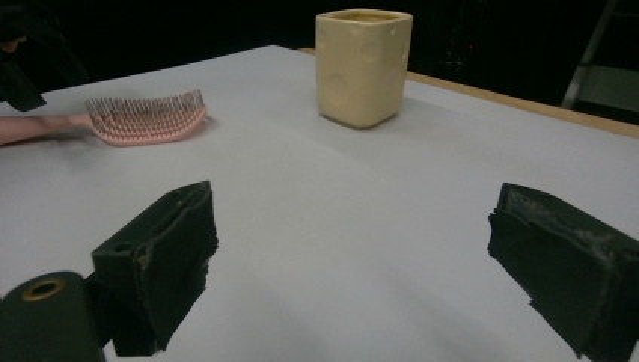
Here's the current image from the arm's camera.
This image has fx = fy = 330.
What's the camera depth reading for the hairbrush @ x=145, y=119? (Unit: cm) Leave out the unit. 35.9
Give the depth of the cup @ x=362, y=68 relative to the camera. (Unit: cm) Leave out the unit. 31.9
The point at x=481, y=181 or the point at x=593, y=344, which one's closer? point at x=593, y=344
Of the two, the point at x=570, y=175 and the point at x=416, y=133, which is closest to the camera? point at x=570, y=175
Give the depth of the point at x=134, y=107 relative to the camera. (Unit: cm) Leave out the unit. 37.0
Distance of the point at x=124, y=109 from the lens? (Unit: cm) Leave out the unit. 36.6
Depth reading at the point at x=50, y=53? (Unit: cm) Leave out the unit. 33.9
